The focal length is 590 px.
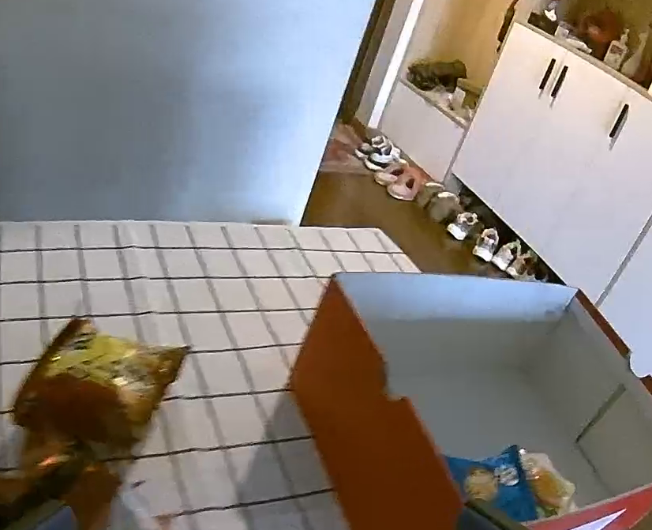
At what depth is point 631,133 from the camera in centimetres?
192.2

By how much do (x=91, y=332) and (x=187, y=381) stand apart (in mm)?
103

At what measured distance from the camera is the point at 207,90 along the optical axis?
1.208m

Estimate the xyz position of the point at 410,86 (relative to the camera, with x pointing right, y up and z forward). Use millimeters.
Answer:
(448, 944, 2999)

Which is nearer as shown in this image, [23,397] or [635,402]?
[23,397]

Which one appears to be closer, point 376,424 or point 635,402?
point 376,424

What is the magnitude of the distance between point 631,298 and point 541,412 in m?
1.649

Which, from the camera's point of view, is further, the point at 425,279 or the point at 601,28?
the point at 601,28

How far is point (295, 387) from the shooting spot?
1.517 ft

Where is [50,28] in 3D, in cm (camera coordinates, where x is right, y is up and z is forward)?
(-49.9, 46.8, 97.0)

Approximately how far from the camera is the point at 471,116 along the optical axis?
2.639m

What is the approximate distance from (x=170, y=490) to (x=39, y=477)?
0.341ft

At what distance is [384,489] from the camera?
1.133 feet

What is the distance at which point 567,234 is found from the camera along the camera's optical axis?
2.193 metres

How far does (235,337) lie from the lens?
1.631ft

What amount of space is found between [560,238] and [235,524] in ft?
7.015

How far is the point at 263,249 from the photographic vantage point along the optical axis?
2.031 feet
